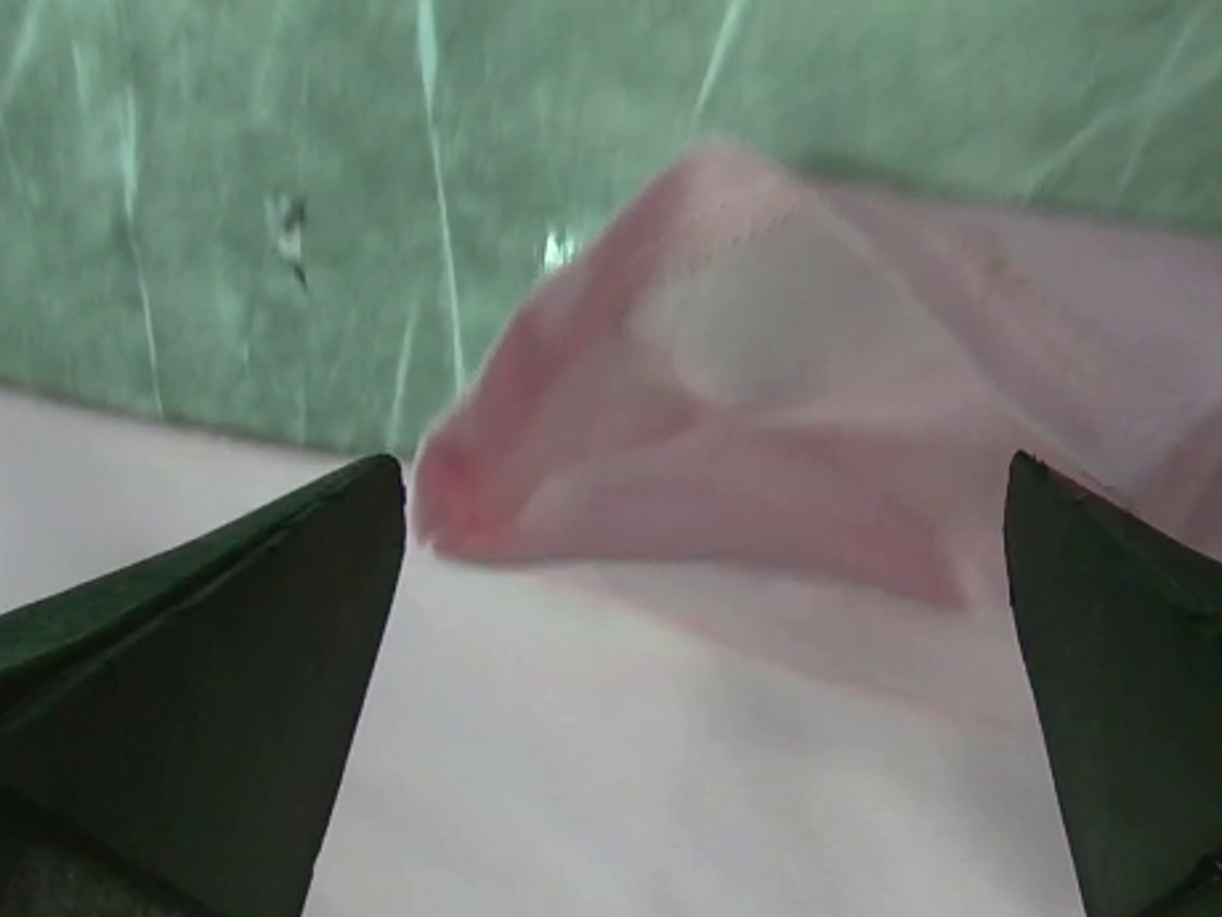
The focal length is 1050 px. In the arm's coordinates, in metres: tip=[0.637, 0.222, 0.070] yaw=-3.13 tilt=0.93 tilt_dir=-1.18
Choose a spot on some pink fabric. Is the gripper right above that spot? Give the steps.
Pink fabric: pixel (787, 378)
Spot straight below the gripper: (807, 450)
Error right in the picture ≈ -0.005 m
Error up in the picture ≈ 0.012 m
Picture right, in the arm's axes = (cos(yaw), sin(yaw)) = (cos(-3.13), sin(-3.13)) = (-1.000, -0.012)
Picture up, in the arm's axes = (-sin(yaw), cos(yaw)) = (0.012, -1.000)
Move = error right × picture right + error up × picture up = -0.005 × (-1.000, -0.012) + 0.012 × (0.012, -1.000) = (0.005, -0.012) m
New position = tip + move = (0.637, 0.222) + (0.005, -0.012) = (0.642, 0.210) m
Distance to move = √(0.005² + (-0.012)²) = 0.013 m
Lined up (within 0.02 m)? 0.013 < 0.02, so yes
